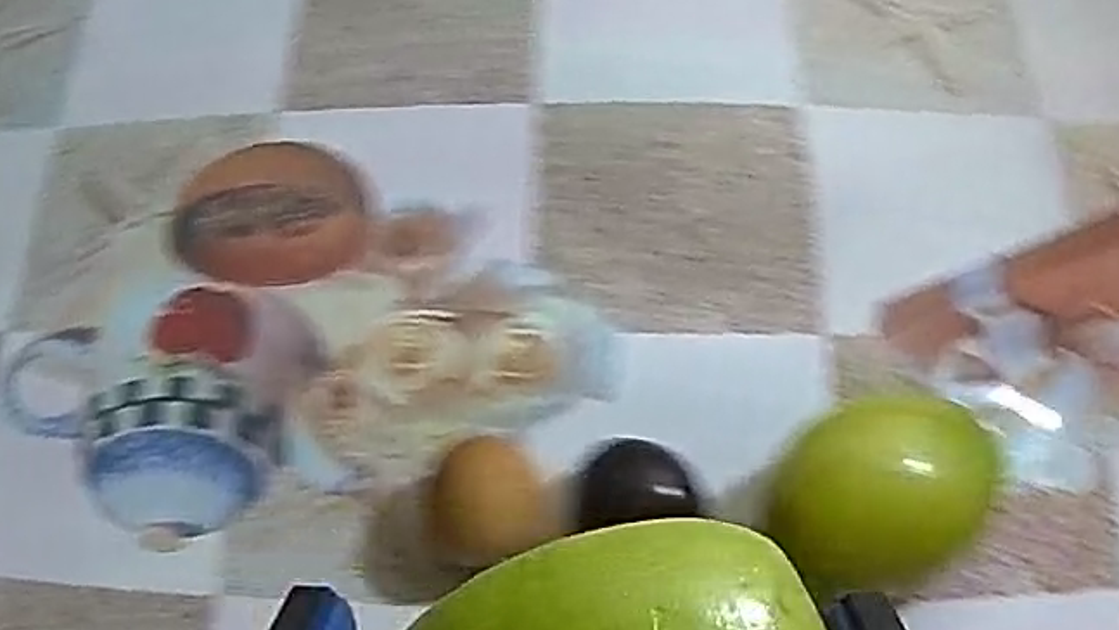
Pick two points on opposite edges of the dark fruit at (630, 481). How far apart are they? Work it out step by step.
Real size ≈ 2.5 cm
Edges: (569, 489), (693, 473)
Apparent size = √((693 − 569)² + (489 − 473)²) = 125 px
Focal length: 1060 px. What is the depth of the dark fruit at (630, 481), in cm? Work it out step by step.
Distance from the camera = focal length × real size / apparent size = 1060 × 2.5 / 125 = 21.2 cm
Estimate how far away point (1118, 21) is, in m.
0.273
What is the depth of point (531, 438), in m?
0.229
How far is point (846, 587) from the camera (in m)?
0.192
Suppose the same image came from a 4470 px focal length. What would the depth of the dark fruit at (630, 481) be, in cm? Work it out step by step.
Distance from the camera = focal length × real size / apparent size = 4470 × 2.5 / 125 = 89.4 cm
